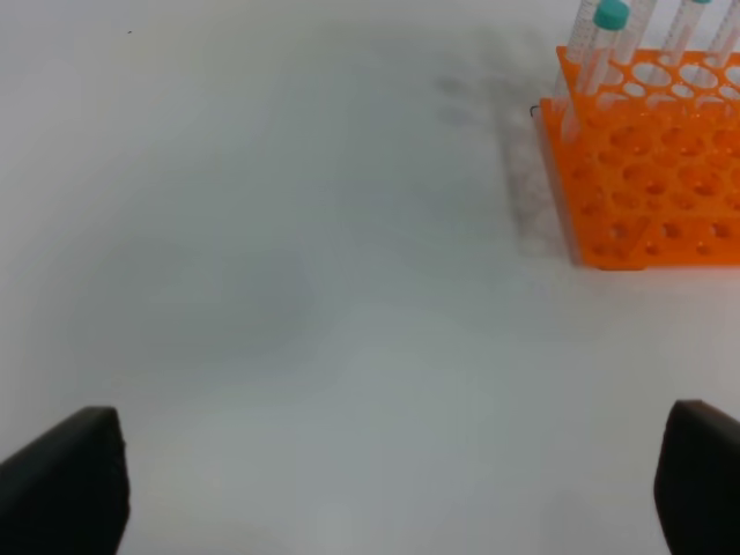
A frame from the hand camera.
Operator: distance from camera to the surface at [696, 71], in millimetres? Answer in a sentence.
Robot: The depth of the surface at [696, 71] is 547 millimetres.
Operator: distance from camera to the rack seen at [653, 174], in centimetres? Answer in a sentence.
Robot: Measured from the camera, the rack seen at [653, 174] is 46.9 centimetres away.
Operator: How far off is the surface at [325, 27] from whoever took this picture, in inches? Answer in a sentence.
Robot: In camera coordinates, the surface at [325, 27] has a depth of 24.9 inches.
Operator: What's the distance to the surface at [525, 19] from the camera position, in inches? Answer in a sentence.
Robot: The distance from the camera to the surface at [525, 19] is 26.2 inches.
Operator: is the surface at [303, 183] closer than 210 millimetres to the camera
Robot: No.
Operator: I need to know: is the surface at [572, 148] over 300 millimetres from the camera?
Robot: Yes.
